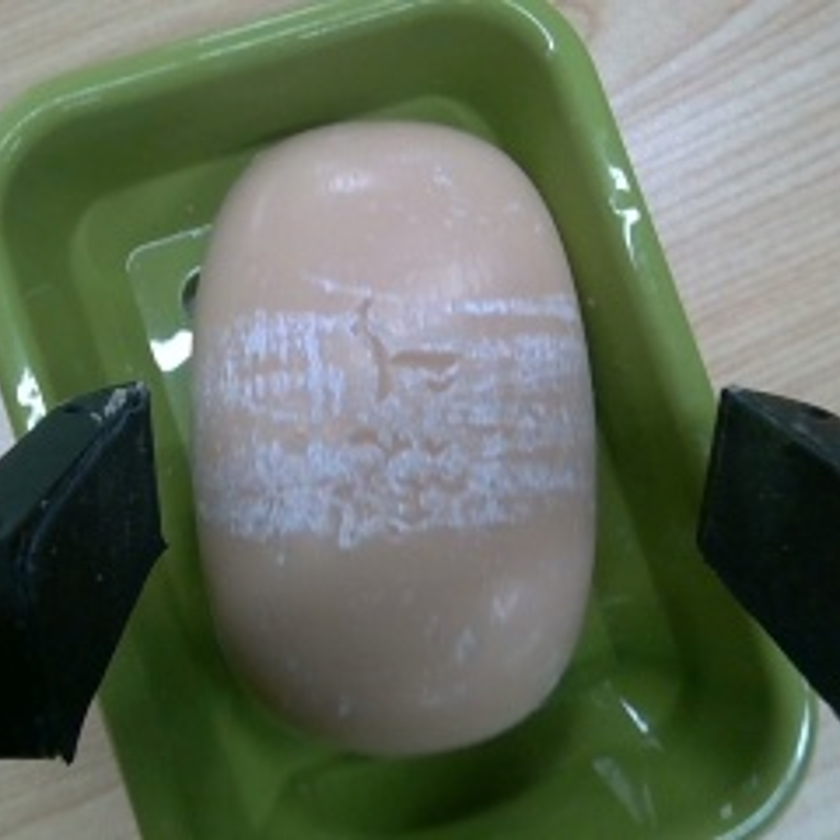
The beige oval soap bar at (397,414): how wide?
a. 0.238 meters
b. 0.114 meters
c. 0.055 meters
c.
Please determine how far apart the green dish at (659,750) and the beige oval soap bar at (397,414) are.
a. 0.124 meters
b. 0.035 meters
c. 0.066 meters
c.
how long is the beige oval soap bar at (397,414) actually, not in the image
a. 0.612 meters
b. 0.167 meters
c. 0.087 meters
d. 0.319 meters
c.
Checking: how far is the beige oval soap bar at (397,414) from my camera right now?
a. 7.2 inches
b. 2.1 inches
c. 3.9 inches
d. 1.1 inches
c.
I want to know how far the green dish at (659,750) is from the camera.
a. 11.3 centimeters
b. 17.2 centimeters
a.
